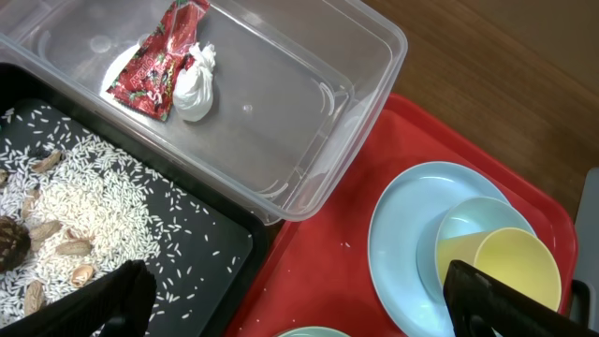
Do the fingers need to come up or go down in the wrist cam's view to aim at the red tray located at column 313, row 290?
down
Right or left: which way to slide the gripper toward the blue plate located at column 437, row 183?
right
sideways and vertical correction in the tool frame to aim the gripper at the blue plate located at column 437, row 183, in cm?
right 15.1cm and down 8.9cm
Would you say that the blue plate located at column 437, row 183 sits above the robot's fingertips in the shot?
yes
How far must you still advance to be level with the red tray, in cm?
13.3cm
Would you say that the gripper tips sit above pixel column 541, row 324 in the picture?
yes
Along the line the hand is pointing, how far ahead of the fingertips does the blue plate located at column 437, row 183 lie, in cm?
22.1cm
